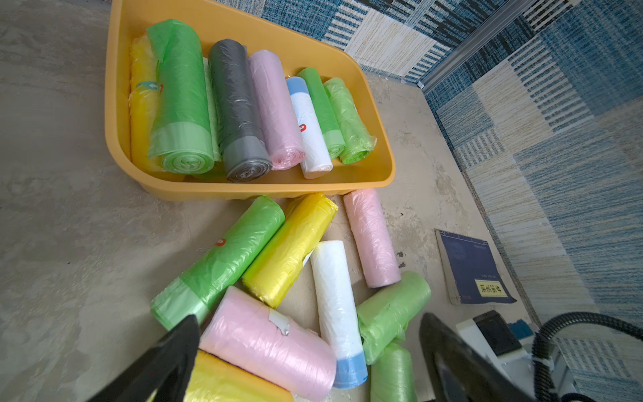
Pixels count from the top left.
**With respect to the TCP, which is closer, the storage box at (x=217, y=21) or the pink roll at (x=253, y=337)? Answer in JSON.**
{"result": "pink roll"}

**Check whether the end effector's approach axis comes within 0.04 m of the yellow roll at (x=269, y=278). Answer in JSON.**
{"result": false}

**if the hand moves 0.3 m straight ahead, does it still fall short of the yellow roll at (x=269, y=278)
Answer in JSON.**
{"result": false}

